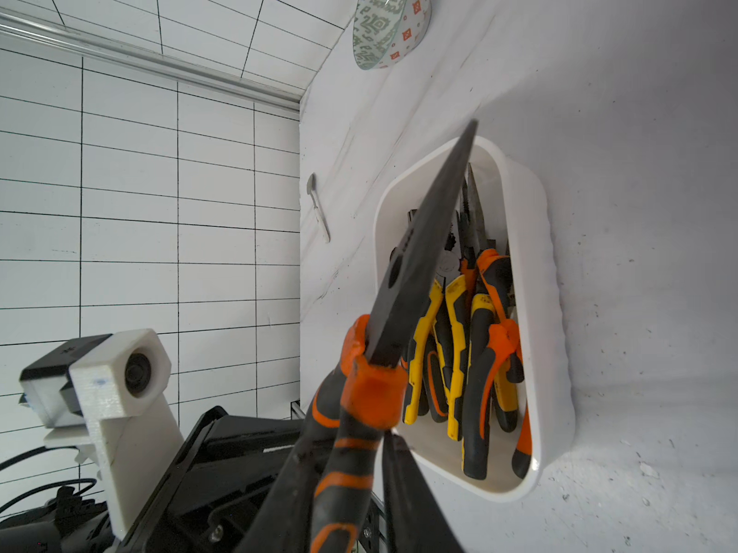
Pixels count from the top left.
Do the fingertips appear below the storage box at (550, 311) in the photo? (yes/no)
Yes.
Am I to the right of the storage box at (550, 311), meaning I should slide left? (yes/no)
No.
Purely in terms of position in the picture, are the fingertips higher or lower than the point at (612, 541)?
Higher.
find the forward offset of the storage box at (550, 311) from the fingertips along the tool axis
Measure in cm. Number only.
11.9
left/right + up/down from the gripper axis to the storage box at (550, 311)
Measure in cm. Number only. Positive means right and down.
(13.7, 2.7)
